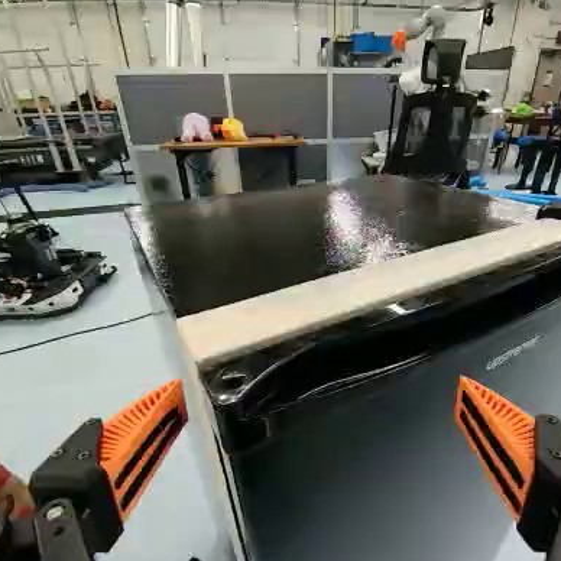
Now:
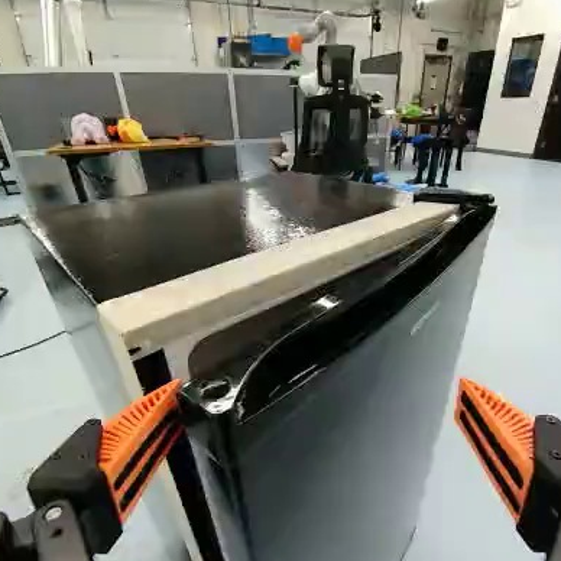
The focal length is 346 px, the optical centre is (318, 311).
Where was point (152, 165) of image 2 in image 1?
[248, 162]
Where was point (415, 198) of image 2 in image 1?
[540, 214]
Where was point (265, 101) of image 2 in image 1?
[361, 101]
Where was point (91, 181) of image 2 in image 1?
[195, 175]
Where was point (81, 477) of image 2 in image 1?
on the gripper
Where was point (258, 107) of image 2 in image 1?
[354, 106]
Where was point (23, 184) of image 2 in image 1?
[138, 175]
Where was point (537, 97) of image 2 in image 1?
out of view
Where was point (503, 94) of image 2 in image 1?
out of view
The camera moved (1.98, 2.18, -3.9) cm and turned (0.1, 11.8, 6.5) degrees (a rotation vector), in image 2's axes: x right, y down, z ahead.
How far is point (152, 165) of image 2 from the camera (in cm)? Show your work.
Match in image 1: (248, 162)
Lens distortion: small
Without the rotation = (248, 162) rotated by (-0.1, -11.8, -6.5) degrees = (151, 166)
Shift in x = 151 - 152 = -1 px, too small to triangulate
Estimated depth ≈ 280.2 cm
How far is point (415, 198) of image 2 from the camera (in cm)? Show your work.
Match in image 1: (540, 214)
Lens distortion: small
Without the rotation = (540, 214) rotated by (-0.1, -11.8, -6.5) degrees = (439, 206)
Shift in x = 439 - 415 = 24 px
Pixels from centre = 439 - 318 = 121 px
Depth = (focal length * move right - pixels from centre * move ahead) / shift = (346 * 1.98 - 121 * (-3.9)) / 24 = (685.08 - (-471.9)) / 24 = 1156.98 / 24 = 48.2 cm
